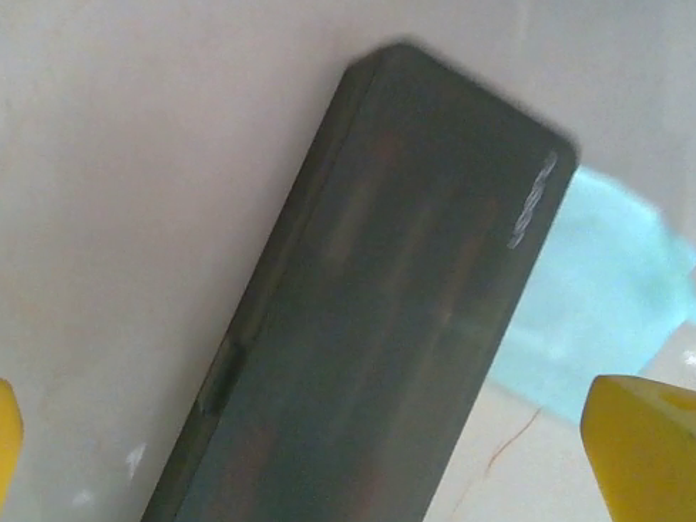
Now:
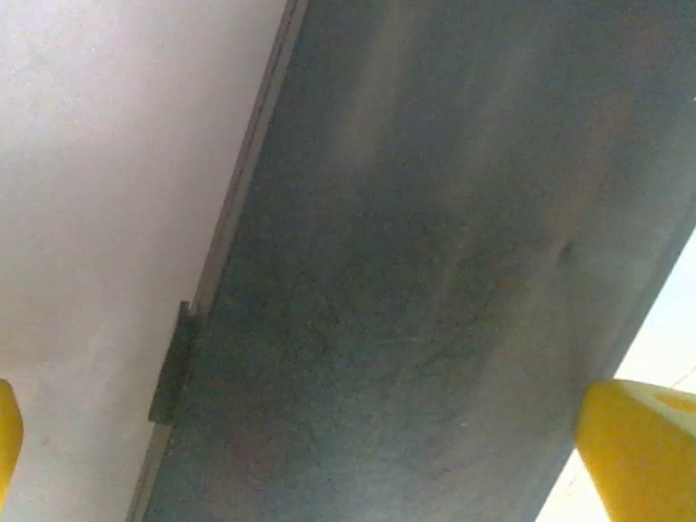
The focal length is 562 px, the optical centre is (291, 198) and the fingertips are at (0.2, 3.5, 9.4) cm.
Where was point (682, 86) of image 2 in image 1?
[503, 236]
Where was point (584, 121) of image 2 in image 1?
[457, 248]
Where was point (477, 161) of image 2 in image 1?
[403, 263]
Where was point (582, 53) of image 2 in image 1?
[457, 212]
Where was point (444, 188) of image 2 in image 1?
[384, 279]
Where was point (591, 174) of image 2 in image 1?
[461, 276]
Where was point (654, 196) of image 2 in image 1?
[492, 293]
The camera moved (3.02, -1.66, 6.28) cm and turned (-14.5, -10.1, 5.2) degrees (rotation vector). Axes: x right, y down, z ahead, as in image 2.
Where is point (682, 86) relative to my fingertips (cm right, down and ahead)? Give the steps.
Match in image 1: (503, 236)
Lens distortion: small
Corrected for the turn = (503, 236) rotated by (14.5, 10.1, -5.2) degrees = (628, 63)
Shift in x = 628 - 682 = -54 px
Pixels from centre = 628 - 291 = 337 px
Depth = (focal length * move right - pixels from centre * move ahead) / shift = (562 * 3.02 - 337 * 6.28) / (-54) = (1697.24 - 2116.36) / (-54) = -419.12 / (-54) = 7.8 cm
Right of the camera = (x - centre x) * depth / focal length = (682 - 291) * 7.8 / 562 = 5.4 cm
Down from the camera = (y - centre y) * depth / focal length = (86 - 198) * 7.8 / 562 = -1.6 cm
From the fingertips = (right, down, depth) - fingertips = (5.4, -1.6, 7.8) - (0.2, 3.5, 9.4) = (5.2, -5.1, -1.6) cm
Would closing now pinch that exact spot? no
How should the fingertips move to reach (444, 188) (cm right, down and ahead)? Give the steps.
Match in image 1: (384, 279)
Lens distortion: small
Corrected for the turn = (384, 279) rotated by (14.5, 10.1, -5.2) degrees = (491, 122)
Shift in y = 122 - 188 = -66 px
Pixels from centre = 122 - 198 = -76 px
Depth = (focal length * move down - pixels from centre * move ahead) / shift = (562 * (-1.66) - (-76) * 6.28) / (-66) = (-932.92 - (-477.28)) / (-66) = -455.64 / (-66) = 6.9 cm
Right of the camera = (x - centre x) * depth / focal length = (444 - 291) * 6.9 / 562 = 1.9 cm
Down from the camera = (y - centre y) * depth / focal length = (188 - 198) * 6.9 / 562 = -0.1 cm
From the fingertips = (right, down, depth) - fingertips = (1.9, -0.1, 6.9) - (0.2, 3.5, 9.4) = (1.7, -3.6, -2.5) cm
Would closing now pinch that exact spot? no
